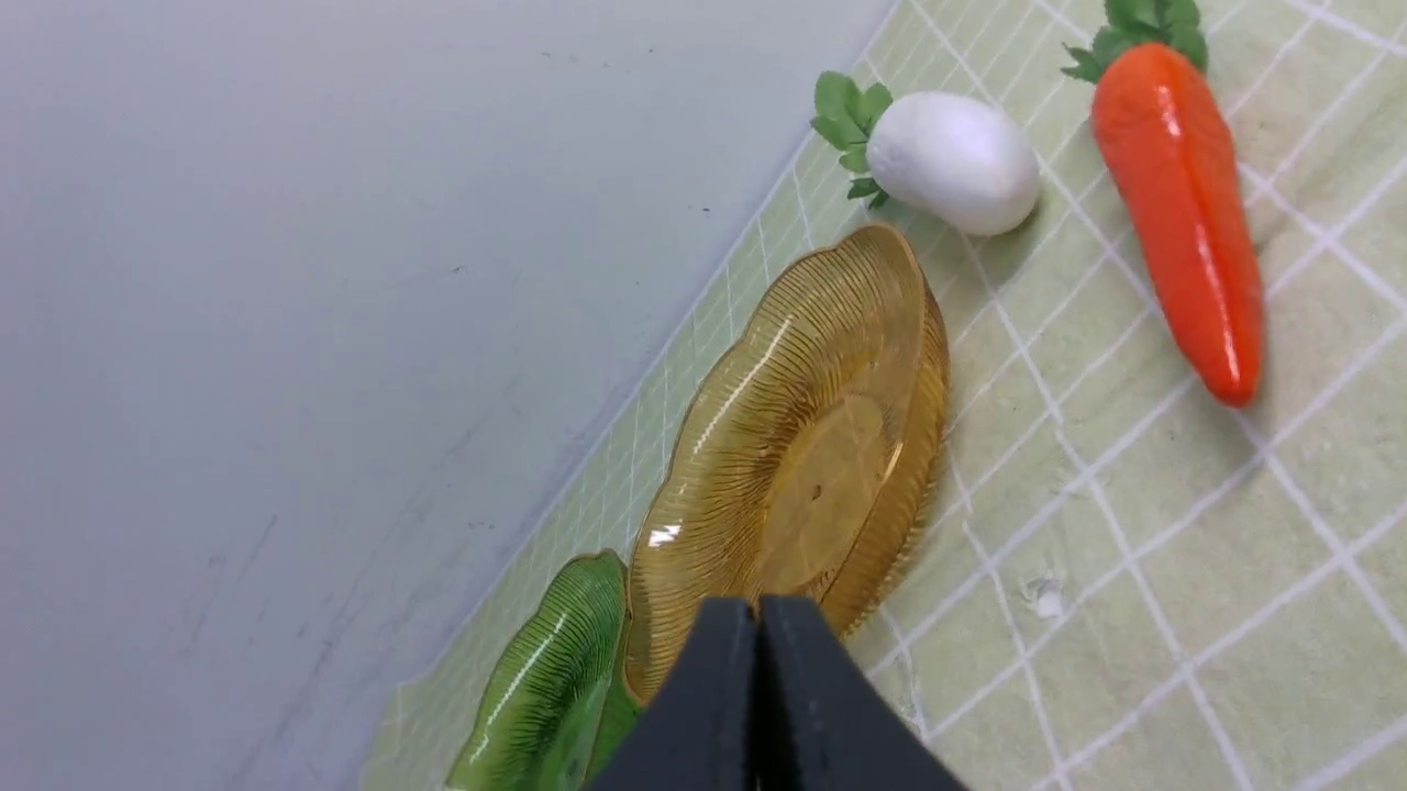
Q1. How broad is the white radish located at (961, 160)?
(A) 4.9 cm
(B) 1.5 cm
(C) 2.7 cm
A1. (A) 4.9 cm

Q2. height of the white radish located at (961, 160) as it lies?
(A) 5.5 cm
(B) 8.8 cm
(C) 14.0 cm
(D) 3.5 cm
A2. (A) 5.5 cm

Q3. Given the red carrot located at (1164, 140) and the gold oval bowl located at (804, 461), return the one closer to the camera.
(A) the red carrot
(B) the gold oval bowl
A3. (A) the red carrot

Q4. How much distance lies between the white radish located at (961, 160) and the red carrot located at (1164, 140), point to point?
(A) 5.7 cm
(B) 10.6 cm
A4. (B) 10.6 cm

